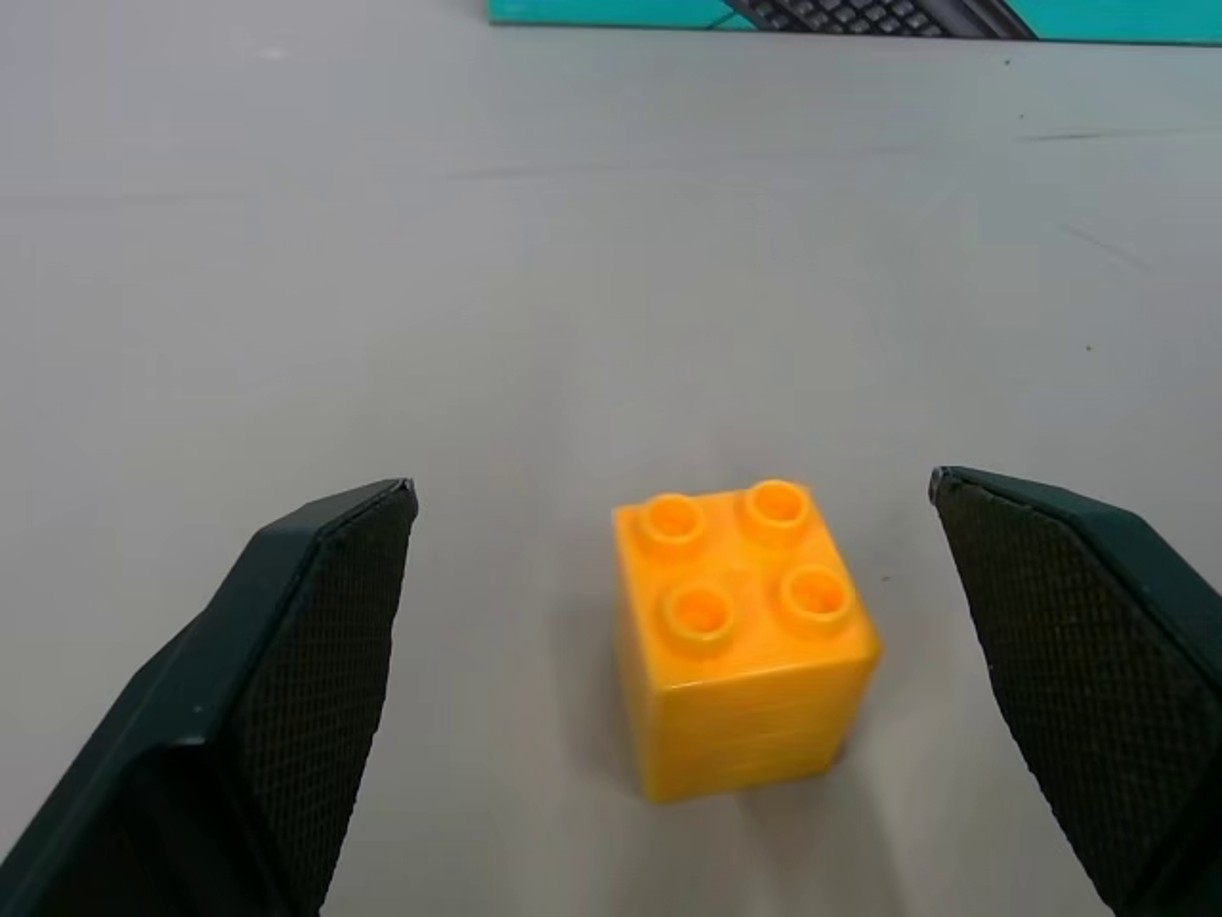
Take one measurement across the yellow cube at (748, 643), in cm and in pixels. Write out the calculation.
Actual span: about 4.7 cm
Edges: (722, 494), (772, 782)
Span in pixels = sqrt((772 - 722)^2 + (782 - 494)^2) = 292 px
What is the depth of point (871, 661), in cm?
10.4
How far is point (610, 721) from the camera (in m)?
0.13
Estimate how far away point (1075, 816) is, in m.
0.07
